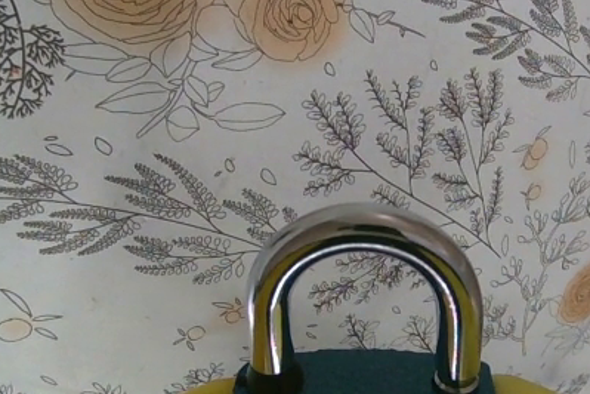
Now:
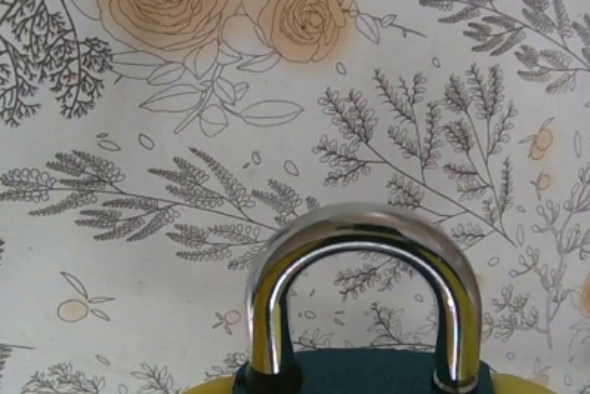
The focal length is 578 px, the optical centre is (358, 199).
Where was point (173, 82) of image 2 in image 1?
[137, 79]
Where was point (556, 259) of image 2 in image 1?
[538, 270]
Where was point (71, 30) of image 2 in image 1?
[14, 15]
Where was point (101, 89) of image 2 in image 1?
[50, 86]
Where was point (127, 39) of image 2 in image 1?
[83, 28]
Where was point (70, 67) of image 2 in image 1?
[12, 59]
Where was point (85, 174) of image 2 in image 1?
[29, 181]
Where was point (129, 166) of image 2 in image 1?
[82, 173]
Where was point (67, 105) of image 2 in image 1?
[8, 104]
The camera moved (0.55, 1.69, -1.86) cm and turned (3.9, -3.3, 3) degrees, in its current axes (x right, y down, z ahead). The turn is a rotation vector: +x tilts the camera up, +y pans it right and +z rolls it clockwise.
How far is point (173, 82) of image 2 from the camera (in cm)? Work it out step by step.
In image 1: (137, 79)
Lens distortion: small
With the camera's turn undone = (137, 79) rotated by (-3.9, 3.3, -3) degrees = (172, 132)
Shift in y = 132 − 82 = 50 px
Pixels from centre = 132 − 199 = -67 px
Depth = (focal length × move down − pixels from centre × move ahead) ÷ shift = (578 × 1.69 − (-67) × (-1.86)) ÷ 50 = (976.82 − 124.62) ÷ 50 = 852.2 ÷ 50 = 17.0 cm
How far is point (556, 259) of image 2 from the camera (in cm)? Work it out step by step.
In image 1: (538, 270)
Lens distortion: small
With the camera's turn undone = (538, 270) rotated by (-3.9, 3.3, -3) degrees = (582, 301)
Shift in y = 301 − 259 = 42 px
Pixels from centre = 301 − 199 = 102 px
Depth = (focal length × move down − pixels from centre × move ahead) ÷ shift = (578 × 1.69 − 102 × (-1.86)) ÷ 42 = (976.82 − (-189.72)) ÷ 42 = 1166.54 ÷ 42 = 27.8 cm
